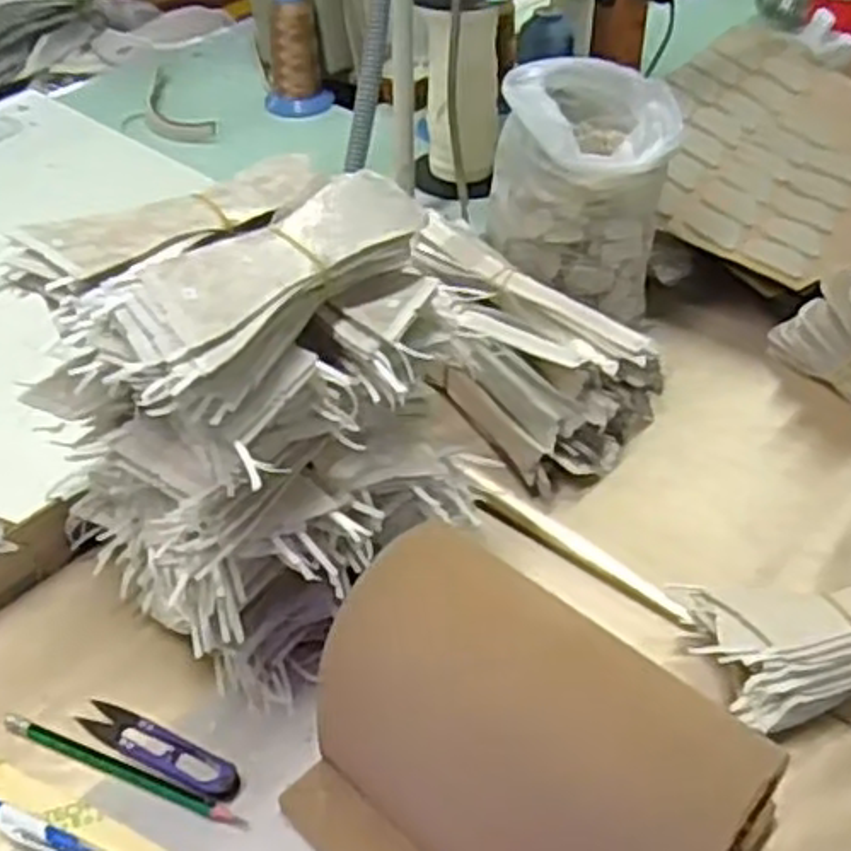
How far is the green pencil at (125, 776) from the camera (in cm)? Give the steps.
Edge pixels: (4, 719), (247, 825)
True size parallel to the image plane ≈ 13.6 cm
Apparent size = √((247 − 4)² + (825 − 719)²) = 265 px
Focal length ≈ 1030 px
Distance = focal length × true size / apparent size = 1030 × 13.6 / 265 = 52.9 cm
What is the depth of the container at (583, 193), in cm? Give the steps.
Edge pixels: (602, 59), (556, 289)
True size parallel to the image plane ≈ 17.4 cm
Apparent size = √((602 − 556)² + (289 − 59)²) = 235 px
Distance = focal length × true size / apparent size = 1030 × 17.4 / 235 = 76.3 cm
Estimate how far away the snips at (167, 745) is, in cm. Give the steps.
Edge pixels: (76, 717), (232, 800)
True size parallel to the image plane ≈ 9.2 cm
Apparent size = √((232 − 76)² + (800 − 717)²) = 177 px
Distance = focal length × true size / apparent size = 1030 × 9.2 / 177 = 53.5 cm
